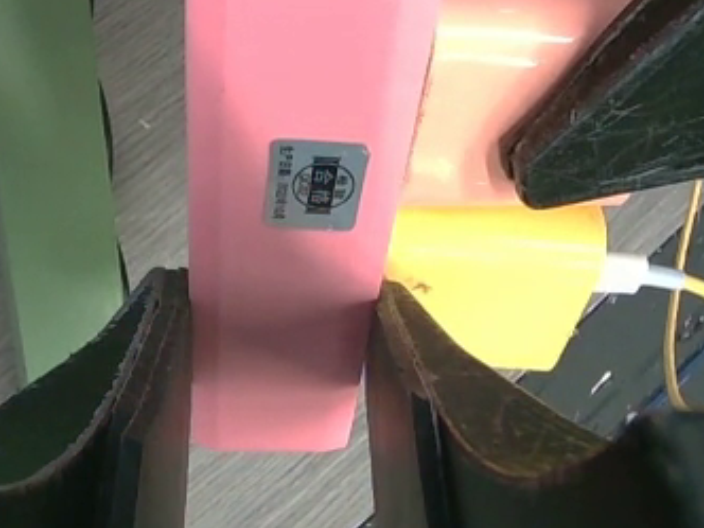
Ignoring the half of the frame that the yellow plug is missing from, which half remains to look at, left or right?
Right.

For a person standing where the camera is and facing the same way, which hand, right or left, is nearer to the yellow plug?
Right.

